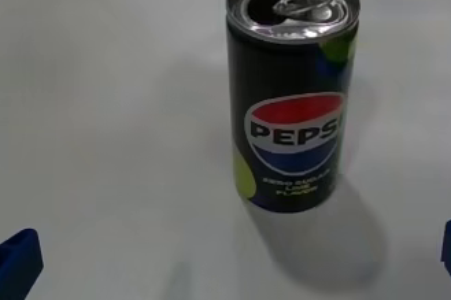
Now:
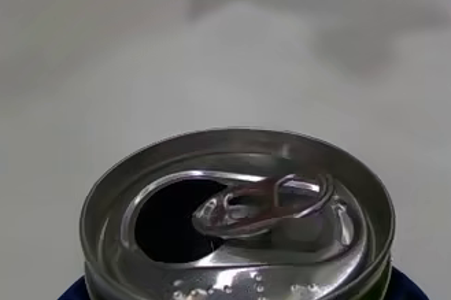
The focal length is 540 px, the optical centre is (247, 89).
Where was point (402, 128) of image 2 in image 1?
[376, 1]
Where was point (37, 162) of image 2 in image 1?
[129, 23]
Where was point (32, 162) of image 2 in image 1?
[125, 23]
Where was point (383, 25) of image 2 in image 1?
out of view
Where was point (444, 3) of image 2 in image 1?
out of view
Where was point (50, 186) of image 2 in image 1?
[139, 36]
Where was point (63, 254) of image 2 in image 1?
[154, 69]
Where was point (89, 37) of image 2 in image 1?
out of view
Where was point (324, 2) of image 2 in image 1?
out of view
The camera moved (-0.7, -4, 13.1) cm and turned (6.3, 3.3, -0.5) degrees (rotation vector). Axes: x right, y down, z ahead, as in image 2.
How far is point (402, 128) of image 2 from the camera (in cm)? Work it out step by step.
In image 1: (376, 1)
Lens distortion: small
Corrected for the turn = (376, 1) rotated by (-6.3, -3.3, 0.5) degrees = (343, 63)
Parallax in y = 63 − 128 = -65 px
Pixels from centre = 63 − 89 = -26 px
Depth = (focal length × move down − pixels from centre × move ahead) / parallax = (540 × (-4) − (-26) × 13.1) / (-65) = (-2160 − (-340.6)) / (-65) = -1819.4 / (-65) = 28.0 cm
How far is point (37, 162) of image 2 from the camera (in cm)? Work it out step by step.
In image 1: (129, 23)
Lens distortion: small
Corrected for the turn = (129, 23) rotated by (-6.3, -3.3, 0.5) degrees = (97, 81)
Parallax in y = 81 − 162 = -81 px
Pixels from centre = 81 − 89 = -8 px
Depth = (focal length × move down − pixels from centre × move ahead) / parallax = (540 × (-4) − (-8) × 13.1) / (-81) = (-2160 − (-104.8)) / (-81) = -2055.2 / (-81) = 25.4 cm
